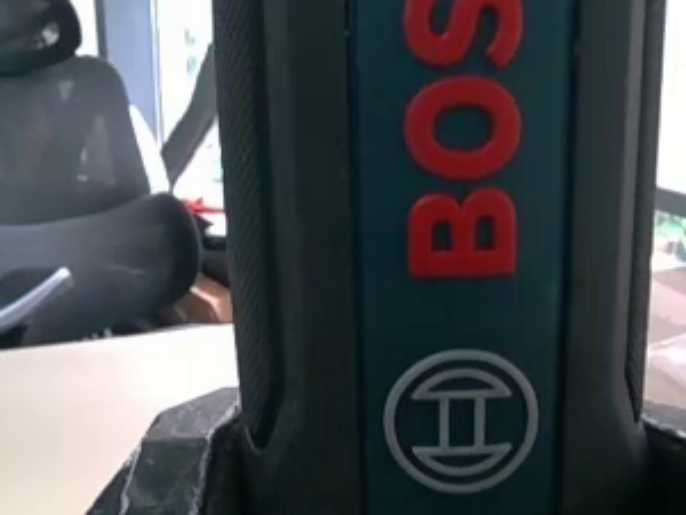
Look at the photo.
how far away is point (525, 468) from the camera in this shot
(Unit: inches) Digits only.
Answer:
2.6
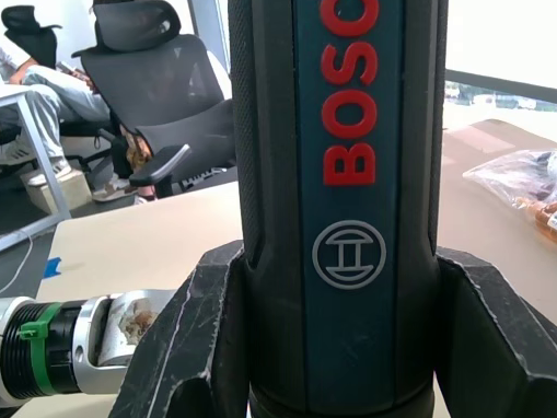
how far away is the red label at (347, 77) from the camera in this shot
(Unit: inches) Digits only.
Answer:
2.4
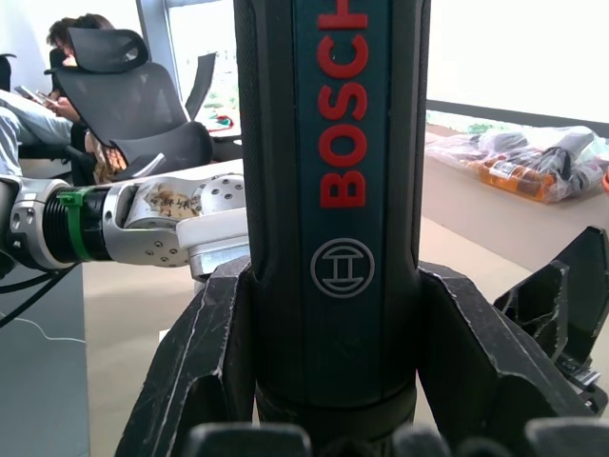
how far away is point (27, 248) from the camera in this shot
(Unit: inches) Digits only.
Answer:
10.1
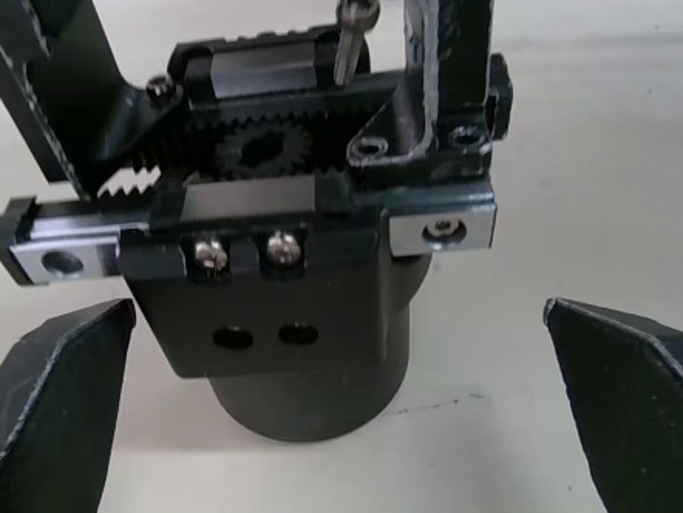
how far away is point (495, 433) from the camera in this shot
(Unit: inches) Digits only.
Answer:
5.0
